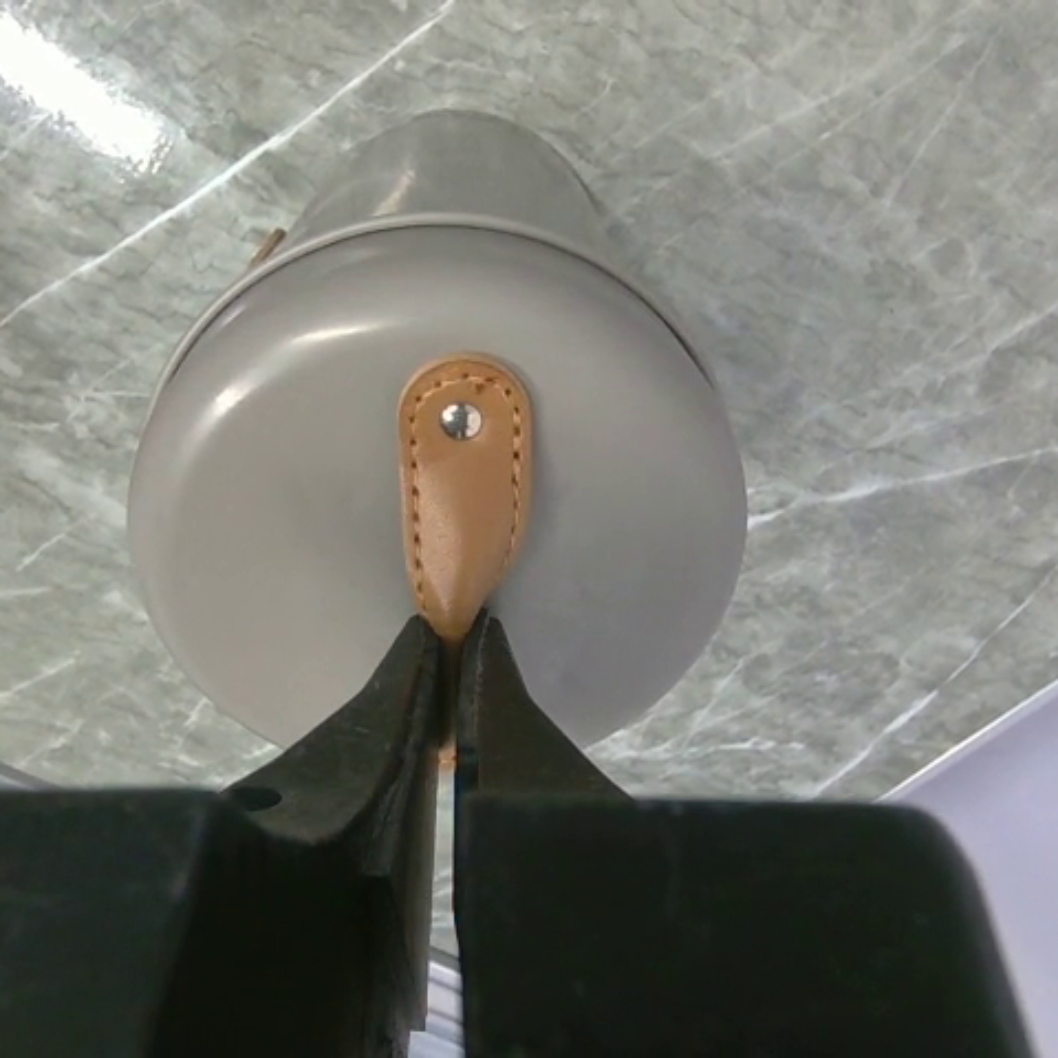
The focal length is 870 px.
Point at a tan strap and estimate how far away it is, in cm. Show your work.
Position in the image: (466, 417)
Endpoints: (465, 355), (465, 635)
Size in the image = 635 − 355 = 280 px
Actual size ≈ 4.3 cm
Depth = focal length × actual size / size in the image = 870 × 4.3 / 280 = 13.4 cm
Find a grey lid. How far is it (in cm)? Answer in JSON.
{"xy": [265, 494], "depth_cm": 13.4}
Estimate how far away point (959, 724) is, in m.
0.416
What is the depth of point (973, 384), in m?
0.320
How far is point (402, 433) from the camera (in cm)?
12.7
